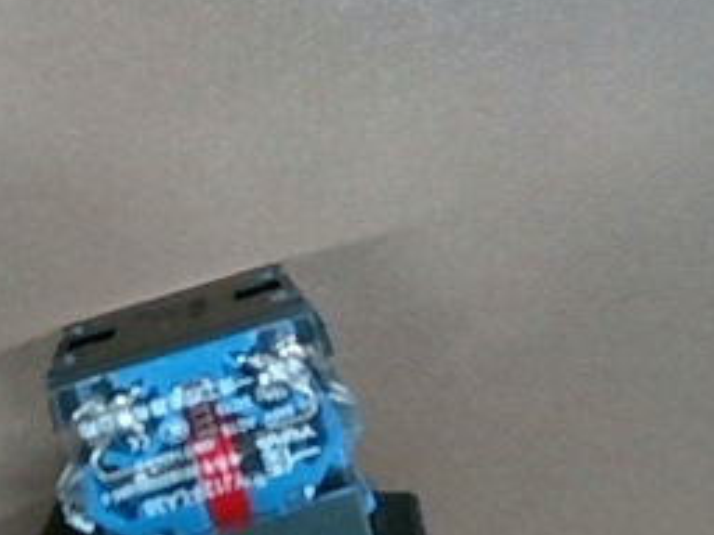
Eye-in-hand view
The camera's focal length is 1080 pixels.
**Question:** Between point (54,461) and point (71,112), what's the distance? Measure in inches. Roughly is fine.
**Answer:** about 2 inches

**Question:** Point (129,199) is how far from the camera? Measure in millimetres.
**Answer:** about 151 millimetres

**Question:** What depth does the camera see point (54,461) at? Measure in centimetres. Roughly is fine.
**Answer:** about 16 centimetres

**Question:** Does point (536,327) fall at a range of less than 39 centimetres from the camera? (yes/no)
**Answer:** yes

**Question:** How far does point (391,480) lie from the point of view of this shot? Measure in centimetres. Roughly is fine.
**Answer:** about 17 centimetres

